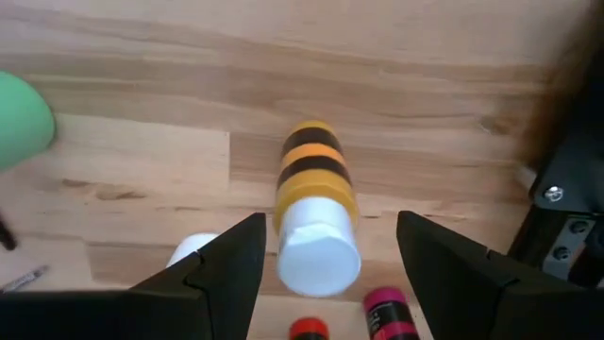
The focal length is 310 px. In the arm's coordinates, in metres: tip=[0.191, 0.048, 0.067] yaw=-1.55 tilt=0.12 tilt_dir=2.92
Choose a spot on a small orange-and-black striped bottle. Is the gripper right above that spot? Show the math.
Small orange-and-black striped bottle: at (313, 202)
Going straight down, the gripper lands at: (337, 222)
Error right in the picture ≈ -0.009 m
Error up in the picture ≈ 0.009 m
Picture right, in the arm's axes = (cos(yaw), sin(yaw)) = (cos(-1.55), sin(-1.55)) = (0.021, -1.000)
Picture up, in the arm's axes = (-sin(yaw), cos(yaw)) = (1.000, 0.021)
Move = error right * picture right + error up * picture up = -0.009 * (0.021, -1.000) + 0.009 * (1.000, 0.021) = (0.009, 0.009) m
Goal = tip + move = (0.191, 0.048) + (0.009, 0.009) = (0.200, 0.057) m
Length of the move = sqrt(0.009^2 + 0.009^2) = 0.013 m
Lined up (within 0.02 m)? 0.013 < 0.02, so yes
